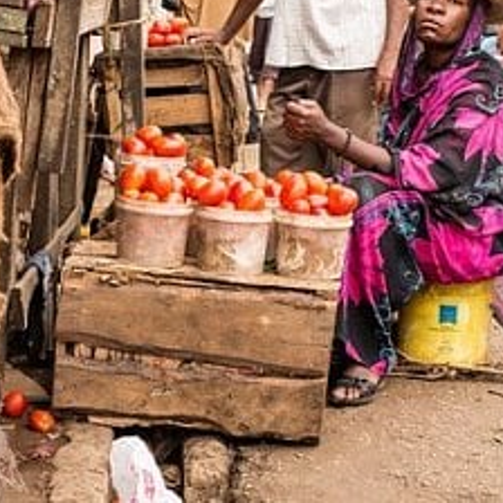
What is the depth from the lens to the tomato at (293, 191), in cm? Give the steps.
Opposite edges: (289, 172), (289, 210)
Real size across the line of sight ≈ 12.8 cm
Size in the image = 210 − 172 = 38 px
Focal length ≈ 1520 px
Distance from the camera = focal length × real size ÷ size in the image = 1520 × 12.8 ÷ 38 = 512.0 cm
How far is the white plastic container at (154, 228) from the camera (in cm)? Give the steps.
Opposite edges: (115, 234), (188, 233)
Real size across the line of sight ≈ 23.9 cm
Size in the image = √((188 − 115)² + (234 − 233)²) = 73 px
Distance from the camera = focal length × real size ÷ size in the image = 1520 × 23.9 ÷ 73 = 497.6 cm
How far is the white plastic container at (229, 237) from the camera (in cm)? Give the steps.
Opposite edges: (196, 237), (269, 237)
Real size across the line of sight ≈ 23.9 cm
Size in the image = 269 − 196 = 73 px
Distance from the camera = focal length × real size ÷ size in the image = 1520 × 23.9 ÷ 73 = 497.6 cm
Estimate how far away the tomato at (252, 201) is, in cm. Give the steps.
Opposite edges: (234, 204), (265, 204)
Real size across the line of sight ≈ 10.2 cm
Size in the image = 265 − 234 = 31 px
Distance from the camera = focal length × real size ÷ size in the image = 1520 × 10.2 ÷ 31 = 500.1 cm
